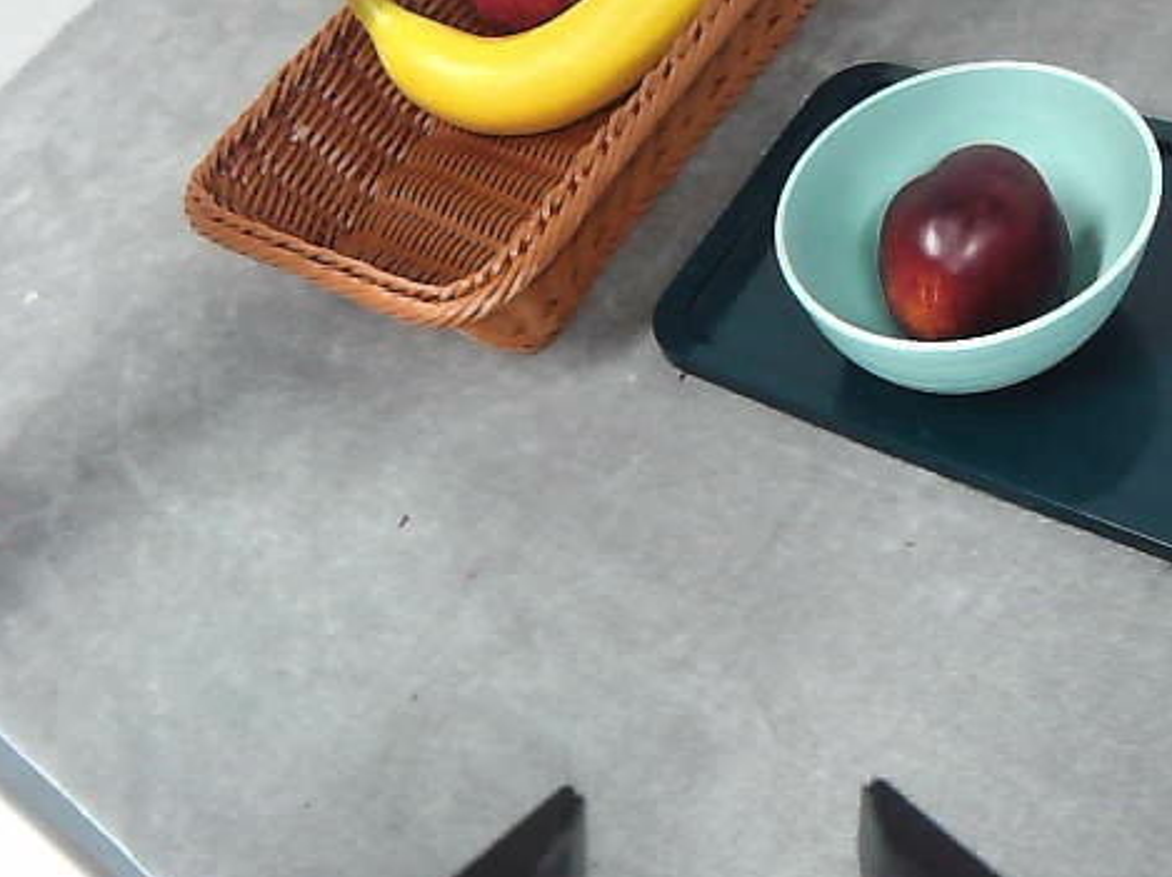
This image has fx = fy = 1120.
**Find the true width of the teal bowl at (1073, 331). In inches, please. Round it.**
Maybe 5 inches.

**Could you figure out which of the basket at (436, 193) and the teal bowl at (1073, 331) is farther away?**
That's the basket.

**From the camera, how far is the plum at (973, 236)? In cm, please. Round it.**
35 centimeters.

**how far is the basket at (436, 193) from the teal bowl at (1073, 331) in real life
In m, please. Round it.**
Around 0.31 meters.

